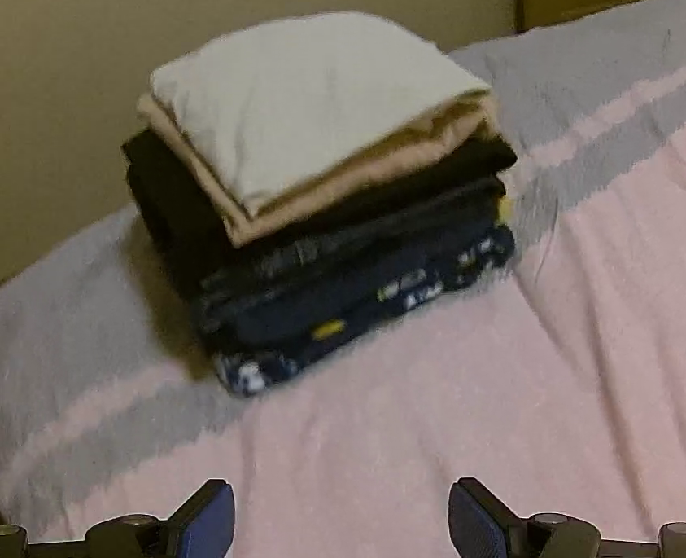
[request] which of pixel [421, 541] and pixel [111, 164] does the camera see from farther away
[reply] I think pixel [111, 164].
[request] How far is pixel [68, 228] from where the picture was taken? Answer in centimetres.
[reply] Estimated at 152.7 centimetres.
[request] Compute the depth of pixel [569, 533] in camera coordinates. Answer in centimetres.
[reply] That's 8.4 centimetres.
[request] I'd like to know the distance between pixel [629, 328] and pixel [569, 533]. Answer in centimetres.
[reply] About 47.2 centimetres.
